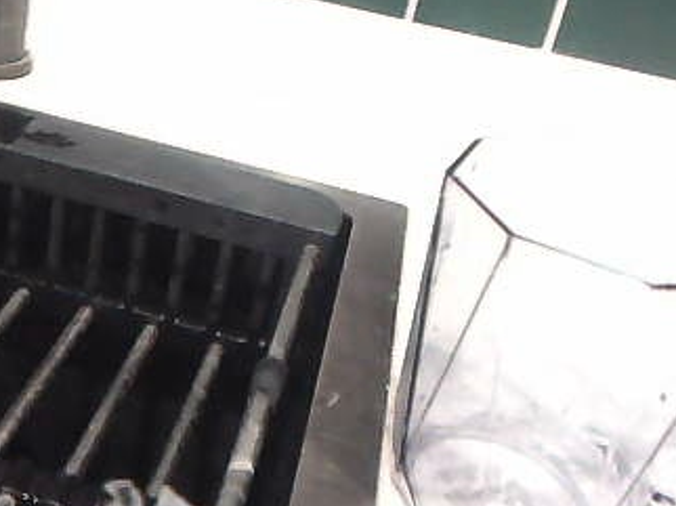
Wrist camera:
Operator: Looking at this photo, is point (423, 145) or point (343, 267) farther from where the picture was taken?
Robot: The farther one is point (423, 145).
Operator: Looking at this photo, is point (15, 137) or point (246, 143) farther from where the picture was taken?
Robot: The farther one is point (246, 143).
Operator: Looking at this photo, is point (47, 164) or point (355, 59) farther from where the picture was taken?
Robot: The farther one is point (355, 59).
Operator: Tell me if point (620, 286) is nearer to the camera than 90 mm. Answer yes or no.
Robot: No
